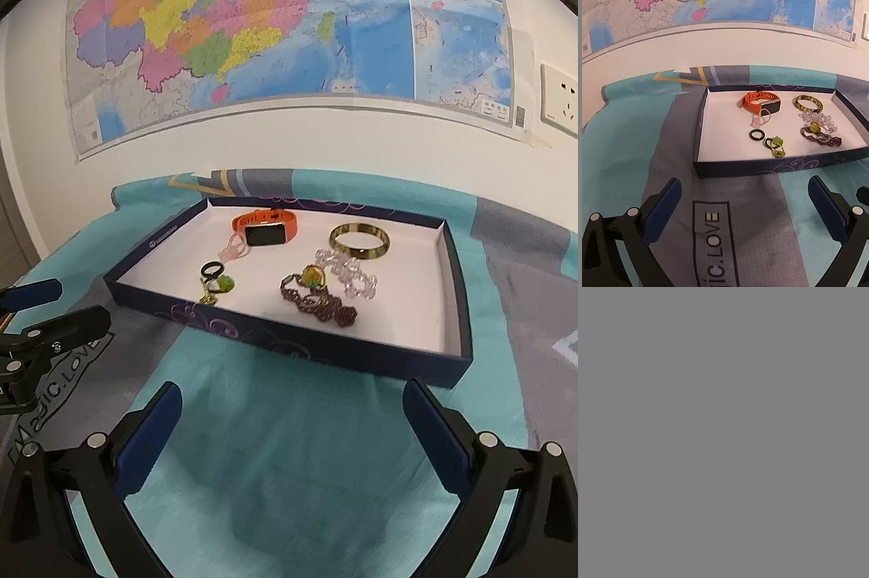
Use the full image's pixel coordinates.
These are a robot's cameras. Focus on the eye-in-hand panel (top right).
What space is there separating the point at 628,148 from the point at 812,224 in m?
0.276

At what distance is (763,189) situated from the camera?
171 mm

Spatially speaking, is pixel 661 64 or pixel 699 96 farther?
pixel 661 64

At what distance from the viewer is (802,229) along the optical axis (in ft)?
0.430

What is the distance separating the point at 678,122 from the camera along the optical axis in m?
0.261

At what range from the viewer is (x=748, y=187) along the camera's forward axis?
0.174 meters

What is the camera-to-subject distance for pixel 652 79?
13.67 inches

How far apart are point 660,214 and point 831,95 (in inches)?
15.43

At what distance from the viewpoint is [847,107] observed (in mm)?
255

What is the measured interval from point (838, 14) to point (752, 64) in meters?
0.288

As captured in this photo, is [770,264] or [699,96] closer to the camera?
[770,264]

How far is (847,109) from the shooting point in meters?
0.256

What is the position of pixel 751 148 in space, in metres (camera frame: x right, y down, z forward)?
(0.036, 0.008, 0.213)

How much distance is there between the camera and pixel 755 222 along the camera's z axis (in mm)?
144

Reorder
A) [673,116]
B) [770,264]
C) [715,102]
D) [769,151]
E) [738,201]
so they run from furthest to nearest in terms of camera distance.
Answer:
1. [715,102]
2. [673,116]
3. [769,151]
4. [738,201]
5. [770,264]

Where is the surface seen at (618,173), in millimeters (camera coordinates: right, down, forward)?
(-157, 45, 188)

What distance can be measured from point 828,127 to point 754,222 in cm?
20.1

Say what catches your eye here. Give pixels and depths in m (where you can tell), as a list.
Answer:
- purple beaded chain (822, 138)
- pink ring (760, 120)
- brown-green bangle (808, 103)
- clear bead bracelet (820, 120)
- dark blue tray (743, 169): 0.173 m
- black ring (757, 134)
